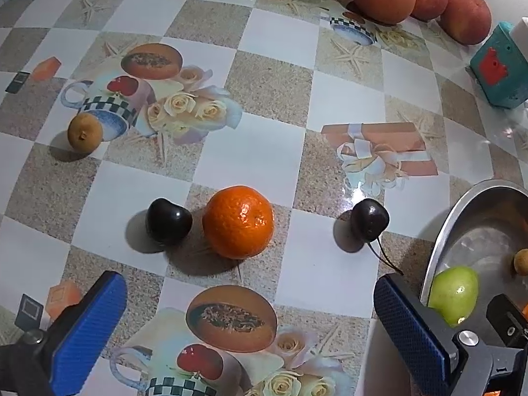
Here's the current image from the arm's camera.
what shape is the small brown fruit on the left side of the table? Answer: it's round, like a little ball.
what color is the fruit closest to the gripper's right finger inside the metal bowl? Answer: green
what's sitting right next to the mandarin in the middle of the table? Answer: a dark cherry is right next to the mandarin.
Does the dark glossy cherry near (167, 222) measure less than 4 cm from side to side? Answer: yes
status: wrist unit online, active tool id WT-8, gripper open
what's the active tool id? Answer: the active tool id is WT-8.
